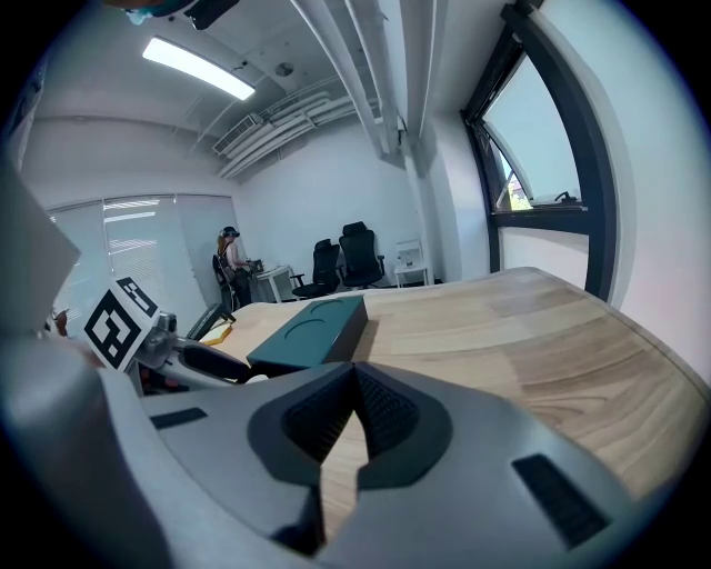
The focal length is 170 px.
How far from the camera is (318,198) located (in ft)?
8.14

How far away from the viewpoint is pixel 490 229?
1093 mm

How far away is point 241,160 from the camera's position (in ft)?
7.16

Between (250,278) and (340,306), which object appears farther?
(250,278)

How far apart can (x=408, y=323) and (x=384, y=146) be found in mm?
2448

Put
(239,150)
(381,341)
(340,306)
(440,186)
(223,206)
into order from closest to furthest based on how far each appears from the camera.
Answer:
1. (381,341)
2. (340,306)
3. (440,186)
4. (239,150)
5. (223,206)

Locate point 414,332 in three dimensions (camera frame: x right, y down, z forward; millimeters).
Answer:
(122, 107, 327)

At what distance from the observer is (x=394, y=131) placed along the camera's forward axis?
1408 millimetres

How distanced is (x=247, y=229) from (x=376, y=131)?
2883 mm

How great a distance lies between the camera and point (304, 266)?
2.88 meters

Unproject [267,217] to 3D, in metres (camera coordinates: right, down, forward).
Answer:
(-1.638, -1.180, 2.778)

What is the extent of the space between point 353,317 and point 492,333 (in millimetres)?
266

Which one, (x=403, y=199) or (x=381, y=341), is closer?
(x=381, y=341)

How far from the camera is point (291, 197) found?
8.440ft

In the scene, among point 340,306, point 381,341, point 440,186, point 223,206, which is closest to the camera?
point 381,341

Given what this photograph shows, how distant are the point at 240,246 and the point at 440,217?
11.375 ft

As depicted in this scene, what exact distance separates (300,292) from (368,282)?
36.99 inches

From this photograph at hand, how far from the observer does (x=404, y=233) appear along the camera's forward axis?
235.9 cm

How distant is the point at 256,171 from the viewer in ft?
8.51

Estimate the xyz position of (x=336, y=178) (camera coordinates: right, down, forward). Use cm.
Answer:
(-30.5, -158.3, 233.6)

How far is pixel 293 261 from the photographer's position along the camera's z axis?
9.539ft

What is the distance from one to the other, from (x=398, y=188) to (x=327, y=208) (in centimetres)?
112.1

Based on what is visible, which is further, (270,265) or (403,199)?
(270,265)
